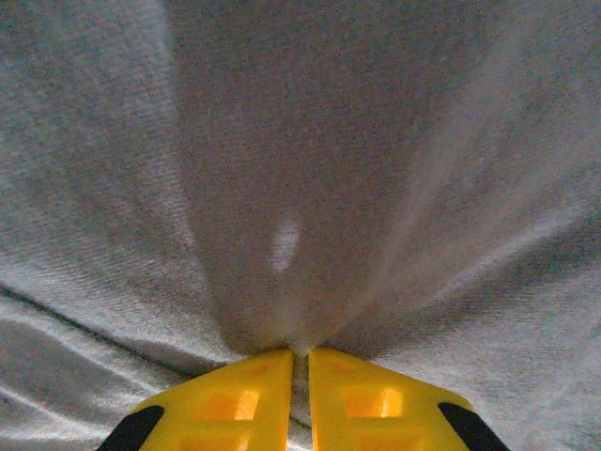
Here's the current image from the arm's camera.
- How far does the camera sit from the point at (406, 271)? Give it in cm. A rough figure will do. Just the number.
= 7
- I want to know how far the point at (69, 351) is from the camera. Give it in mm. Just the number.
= 90
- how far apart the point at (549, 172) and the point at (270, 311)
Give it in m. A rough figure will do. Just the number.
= 0.06
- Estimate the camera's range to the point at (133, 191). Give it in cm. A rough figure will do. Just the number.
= 6
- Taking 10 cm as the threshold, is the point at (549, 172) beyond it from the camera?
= no
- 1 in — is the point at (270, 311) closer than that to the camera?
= no
